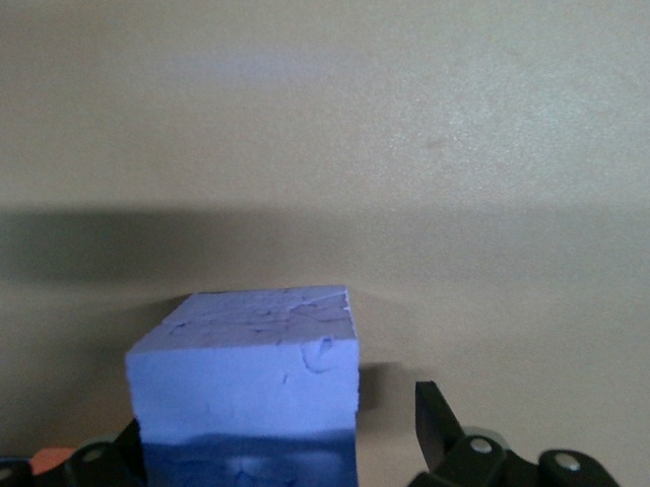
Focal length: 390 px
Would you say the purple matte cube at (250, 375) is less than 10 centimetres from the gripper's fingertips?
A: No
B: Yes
B
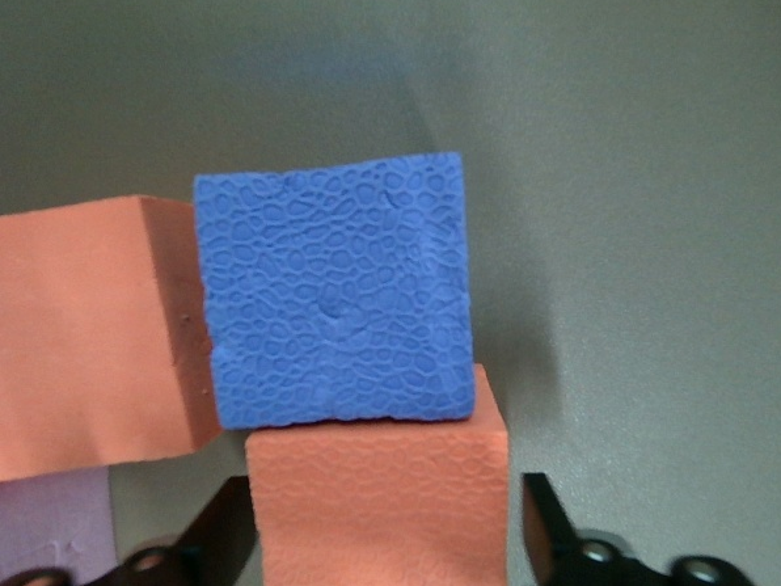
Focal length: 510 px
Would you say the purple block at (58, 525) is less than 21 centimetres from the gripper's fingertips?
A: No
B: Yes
B
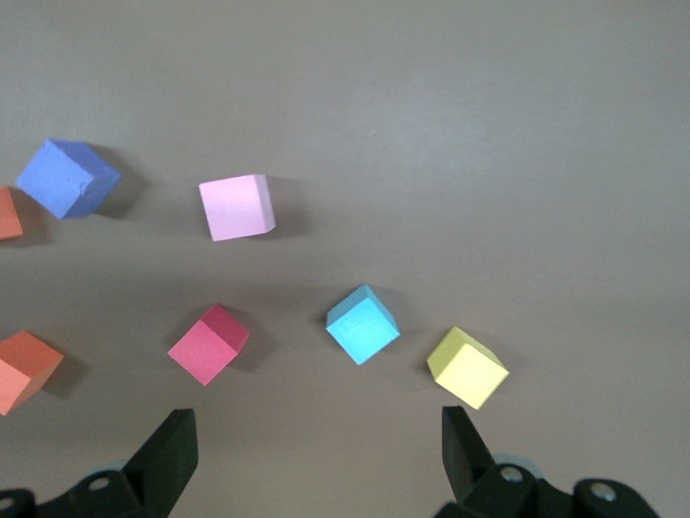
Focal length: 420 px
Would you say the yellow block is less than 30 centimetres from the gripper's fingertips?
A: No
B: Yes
A
